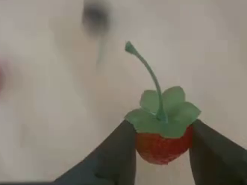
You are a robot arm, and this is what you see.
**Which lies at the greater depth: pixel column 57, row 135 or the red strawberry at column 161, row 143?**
pixel column 57, row 135

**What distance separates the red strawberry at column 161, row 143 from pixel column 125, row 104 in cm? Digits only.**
12.4

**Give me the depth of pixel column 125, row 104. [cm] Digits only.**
21.8

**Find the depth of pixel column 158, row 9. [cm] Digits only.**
22.5

